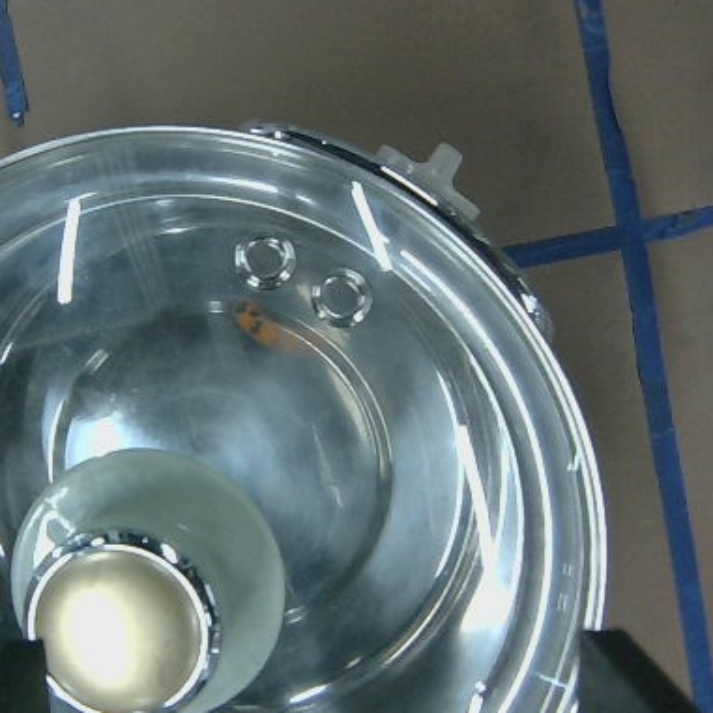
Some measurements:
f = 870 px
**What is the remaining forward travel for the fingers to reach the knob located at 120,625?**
2.9 centimeters.

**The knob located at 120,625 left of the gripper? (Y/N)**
Y.

